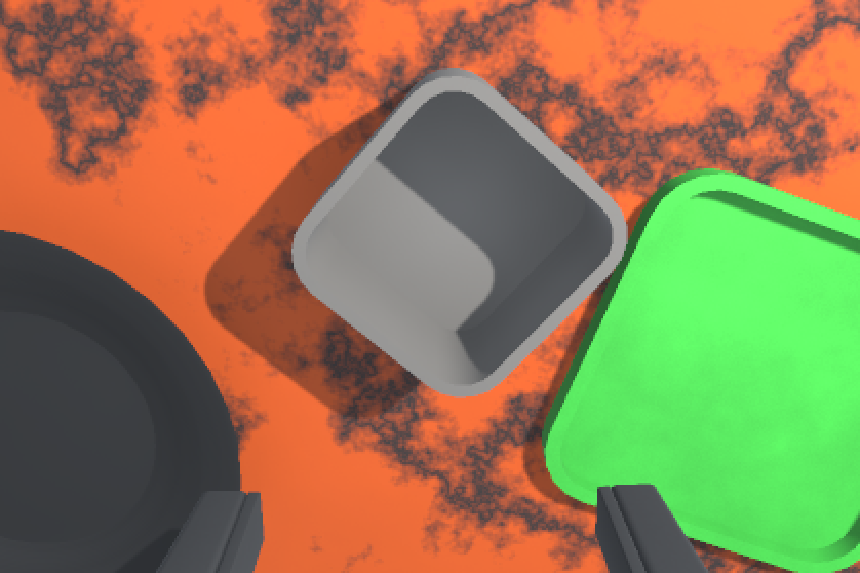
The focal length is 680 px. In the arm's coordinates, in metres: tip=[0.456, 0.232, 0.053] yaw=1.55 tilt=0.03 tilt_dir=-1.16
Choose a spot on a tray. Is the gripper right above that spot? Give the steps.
Tray: at (458, 235)
Where the gripper would land: (436, 260)
Error right in the picture ≈ 0.009 m
Error up in the picture ≈ 0.010 m
Picture right, in the arm's axes = (cos(yaw), sin(yaw)) = (cos(1.55), sin(1.55)) = (0.021, 1.000)
Picture up, in the arm's axes = (-sin(yaw), cos(yaw)) = (-1.000, 0.021)
Move = error right × picture right + error up × picture up = 0.009 × (0.021, 1.000) + 0.010 × (-1.000, 0.021) = (-0.010, 0.009) m
New position = tip + move = (0.456, 0.232) + (-0.010, 0.009) = (0.446, 0.241) m
Length of the move = √((-0.010)² + 0.009²) = 0.013 m
Lined up (within 0.02 m)? 0.013 < 0.02, so yes
